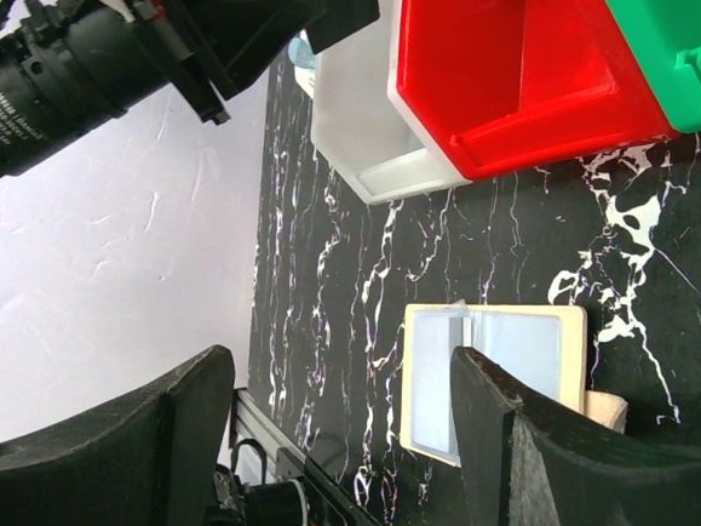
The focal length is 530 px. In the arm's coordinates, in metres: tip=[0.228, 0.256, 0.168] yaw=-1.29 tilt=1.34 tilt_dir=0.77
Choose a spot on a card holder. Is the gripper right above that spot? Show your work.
Card holder: pixel (427, 388)
Where the gripper would land: (673, 362)
Gap right in the picture ≈ -0.164 m
Gap up in the picture ≈ -0.010 m
Picture right, in the arm's axes = (cos(yaw), sin(yaw)) = (cos(-1.29), sin(-1.29)) = (0.277, -0.961)
Picture up, in the arm's axes = (-sin(yaw), cos(yaw)) = (0.961, 0.277)
Move = gap right × picture right + gap up × picture up = -0.164 × (0.277, -0.961) + (-0.010) × (0.961, 0.277) = (-0.055, 0.155) m
Target = tip + move = (0.228, 0.256) + (-0.055, 0.155) = (0.173, 0.411) m
Distance to move = √((-0.055)² + 0.155²) = 0.164 m
Lined up (within 0.02 m)? 0.164 ≥ 0.02, so no
